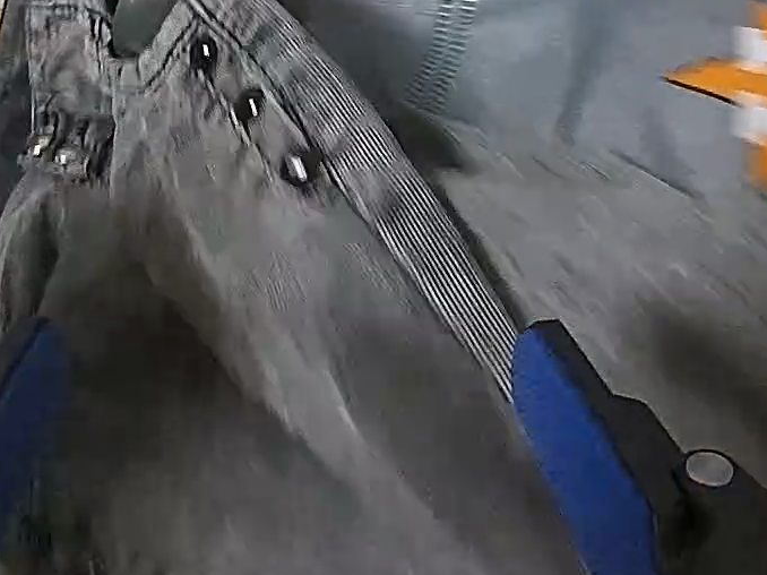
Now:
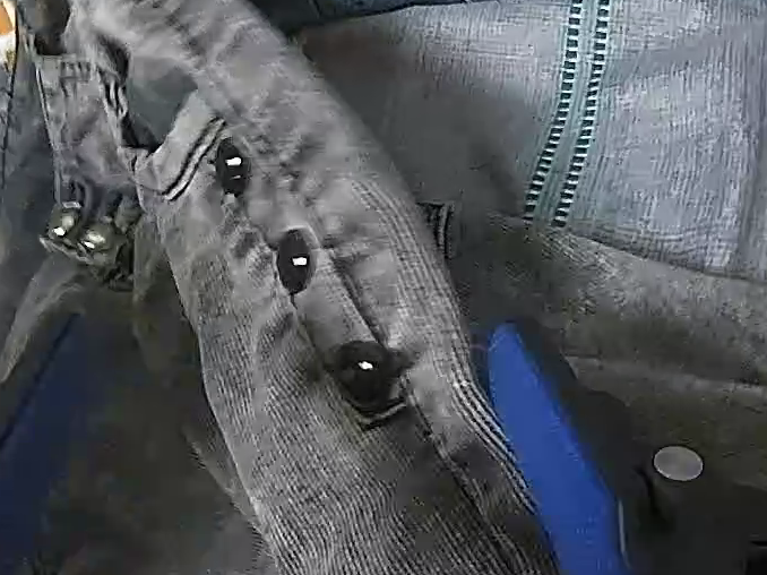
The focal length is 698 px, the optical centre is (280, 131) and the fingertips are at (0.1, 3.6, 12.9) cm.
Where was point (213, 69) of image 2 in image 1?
out of view
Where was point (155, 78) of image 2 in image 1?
out of view
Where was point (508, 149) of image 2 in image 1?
[396, 71]
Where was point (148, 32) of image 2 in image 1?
out of view
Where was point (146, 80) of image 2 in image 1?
out of view
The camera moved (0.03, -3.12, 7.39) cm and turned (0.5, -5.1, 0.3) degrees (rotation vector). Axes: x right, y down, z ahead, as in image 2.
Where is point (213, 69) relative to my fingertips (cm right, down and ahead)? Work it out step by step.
Same point in image 1: out of view, so can't triangulate
Depth by eye ≈ 18.4 cm
Right of the camera = (x − centre x) × depth ÷ focal length = (213 − 280) × 18.4 ÷ 698 = -1.8 cm
Down from the camera = (y − centre y) × depth ÷ focal length = (69 − 131) × 18.4 ÷ 698 = -1.6 cm
Offset = (right, down, depth) − fingertips = (-1.8, -1.6, 18.4) − (0.1, 3.6, 12.9) = (-1.9, -5.2, 5.5) cm
Between the fingers? no
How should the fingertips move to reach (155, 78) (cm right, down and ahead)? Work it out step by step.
Same point in image 1: out of view, so can't triangulate
Depth by eye ≈ 20.0 cm
Right of the camera = (x − centre x) × depth ÷ focal length = (155 − 280) × 20.0 ÷ 698 = -3.6 cm
Down from the camera = (y − centre y) × depth ÷ focal length = (78 − 131) × 20.0 ÷ 698 = -1.5 cm
Offset = (right, down, depth) − fingertips = (-3.6, -1.5, 20.0) − (0.1, 3.6, 12.9) = (-3.7, -5.1, 7.1) cm
Between the fingers? no
